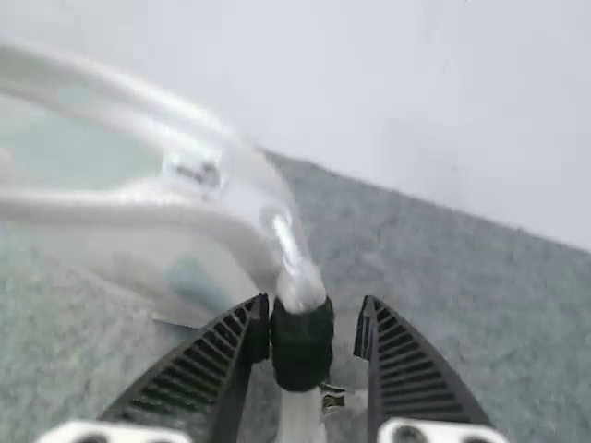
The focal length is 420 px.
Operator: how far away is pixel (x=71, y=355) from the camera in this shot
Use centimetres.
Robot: Approx. 25.5 cm.
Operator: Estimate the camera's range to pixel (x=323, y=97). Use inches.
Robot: Approx. 15.5 in.
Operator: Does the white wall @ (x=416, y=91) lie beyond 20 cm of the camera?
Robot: Yes.
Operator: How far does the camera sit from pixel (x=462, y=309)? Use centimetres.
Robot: Approx. 28.6 cm.
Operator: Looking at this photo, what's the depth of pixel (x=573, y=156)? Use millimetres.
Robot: Approx. 304 mm.
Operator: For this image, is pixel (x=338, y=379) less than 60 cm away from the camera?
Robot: Yes.
